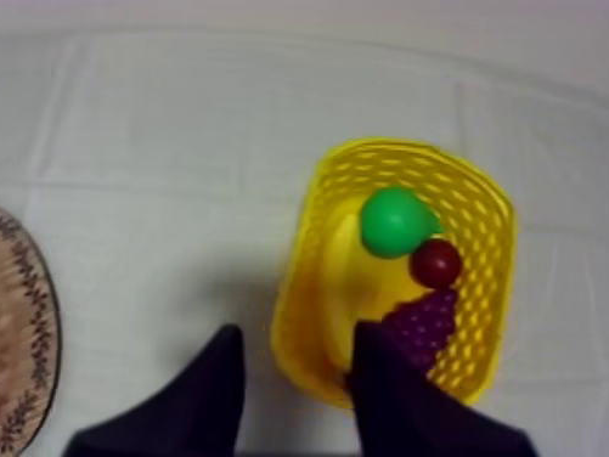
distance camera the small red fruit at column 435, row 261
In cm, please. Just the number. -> 41.0
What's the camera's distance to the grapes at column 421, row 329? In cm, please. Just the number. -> 40.1
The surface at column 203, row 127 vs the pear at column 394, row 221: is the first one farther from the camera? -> Yes.
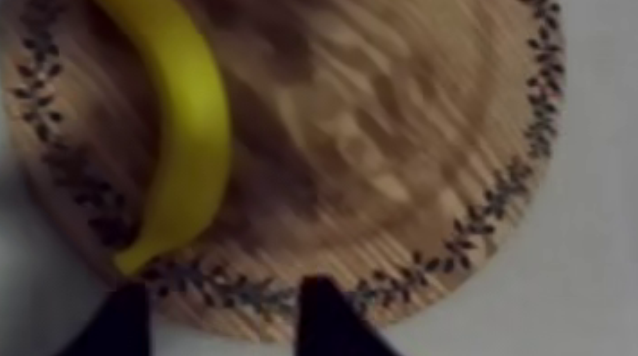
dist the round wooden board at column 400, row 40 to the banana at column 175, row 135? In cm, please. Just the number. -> 13.4
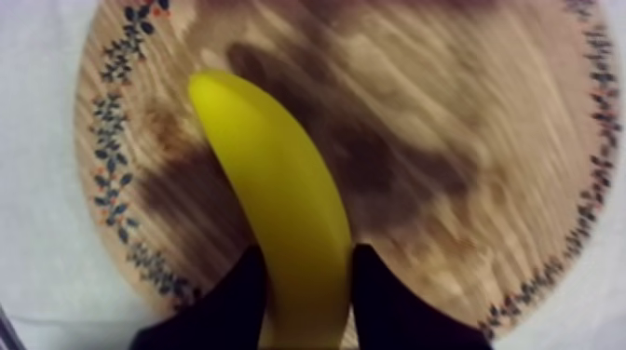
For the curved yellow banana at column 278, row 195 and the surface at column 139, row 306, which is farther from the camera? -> surface at column 139, row 306
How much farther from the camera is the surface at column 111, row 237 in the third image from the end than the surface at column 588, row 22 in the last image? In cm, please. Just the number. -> 28.5
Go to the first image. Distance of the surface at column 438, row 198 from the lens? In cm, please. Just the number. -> 42.9
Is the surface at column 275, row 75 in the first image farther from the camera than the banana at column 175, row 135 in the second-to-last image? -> Yes.
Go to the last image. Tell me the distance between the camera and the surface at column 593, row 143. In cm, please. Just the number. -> 16.8
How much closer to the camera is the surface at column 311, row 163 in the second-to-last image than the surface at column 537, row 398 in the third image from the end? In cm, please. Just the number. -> 7.4
